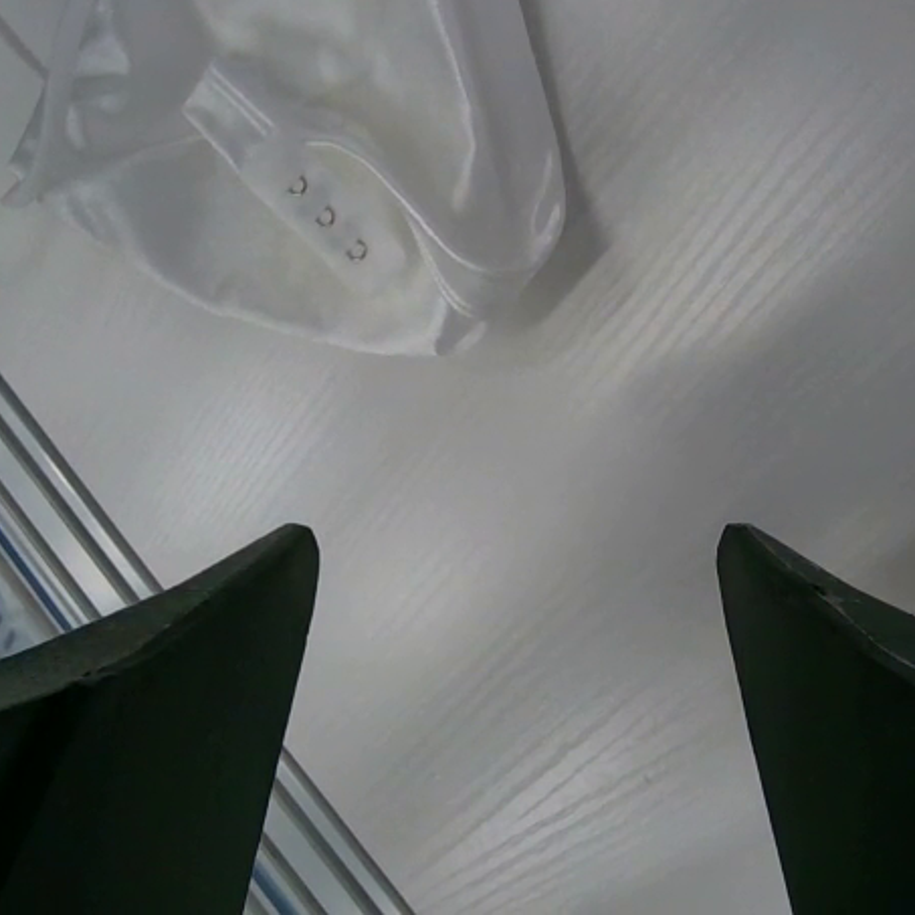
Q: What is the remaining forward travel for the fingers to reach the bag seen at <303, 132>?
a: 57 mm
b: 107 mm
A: b
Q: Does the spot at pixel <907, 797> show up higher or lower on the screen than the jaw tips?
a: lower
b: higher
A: a
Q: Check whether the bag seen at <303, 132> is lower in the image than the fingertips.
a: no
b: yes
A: a
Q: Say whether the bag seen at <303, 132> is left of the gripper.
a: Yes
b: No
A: a
